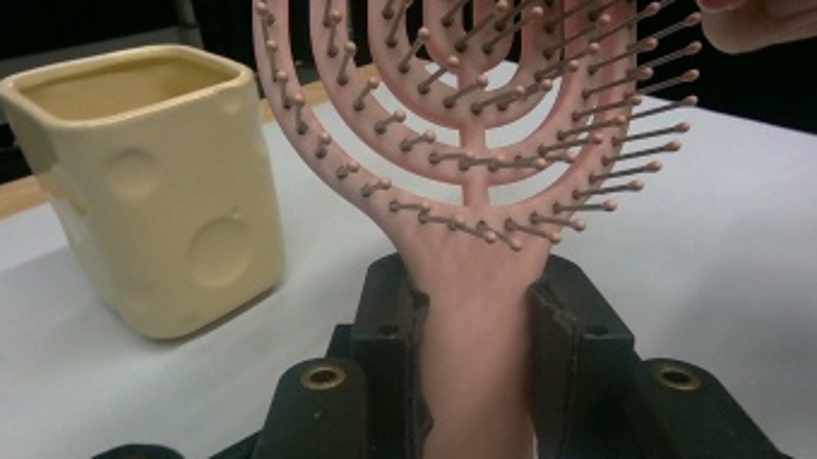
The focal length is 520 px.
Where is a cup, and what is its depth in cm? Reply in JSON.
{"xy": [135, 123], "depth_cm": 18.4}
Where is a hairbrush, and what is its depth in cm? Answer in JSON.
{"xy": [479, 325], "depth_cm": 8.9}
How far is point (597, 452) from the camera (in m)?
0.08
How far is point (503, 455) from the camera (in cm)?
8.6
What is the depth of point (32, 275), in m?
0.29
